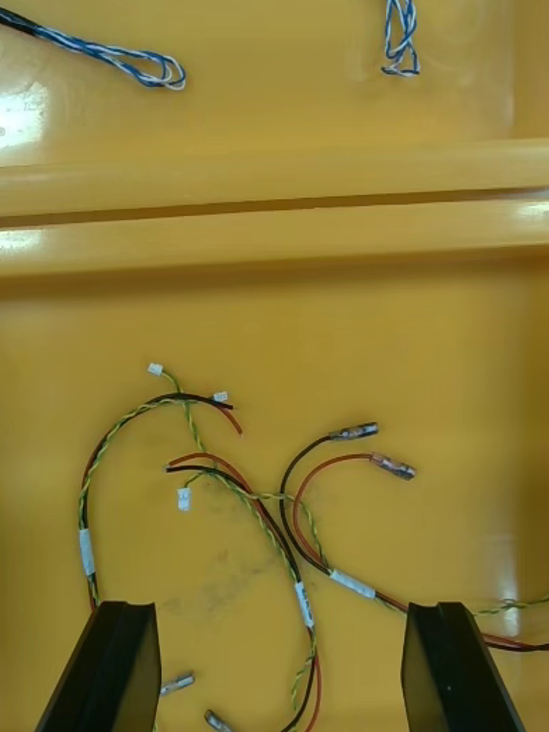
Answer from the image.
distance from camera to the surface at (485,112)?
[A] 110 millimetres
[B] 227 millimetres
Answer: [B]
What's the depth of the surface at (462,268) in this frame?
[A] 240 millimetres
[B] 395 millimetres
Answer: [A]
I'd like the distance from the camera to the surface at (548,633).
[A] 276 millimetres
[B] 154 millimetres
Answer: [A]
How far is the surface at (431,41) from me, looking through this camera?
[A] 102 millimetres
[B] 221 millimetres
[C] 482 millimetres
Answer: [B]
What's the distance from my viewpoint to the surface at (534,607)?
[A] 759 millimetres
[B] 273 millimetres
[C] 540 millimetres
[D] 384 millimetres
Answer: [B]
